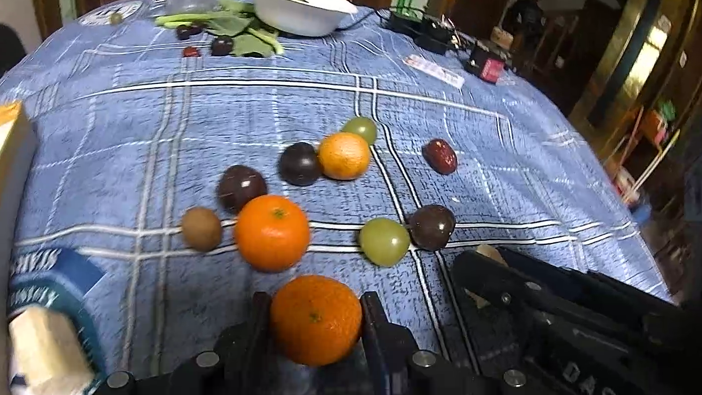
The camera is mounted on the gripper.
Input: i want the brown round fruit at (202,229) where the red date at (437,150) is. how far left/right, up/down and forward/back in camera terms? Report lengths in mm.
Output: Right by 143 millimetres, up by 56 millimetres, forward by 77 millimetres
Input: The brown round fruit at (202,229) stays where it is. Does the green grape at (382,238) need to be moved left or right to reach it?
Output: Left
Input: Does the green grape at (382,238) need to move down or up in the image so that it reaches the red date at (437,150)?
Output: Up
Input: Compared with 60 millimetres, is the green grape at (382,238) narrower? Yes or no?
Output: Yes
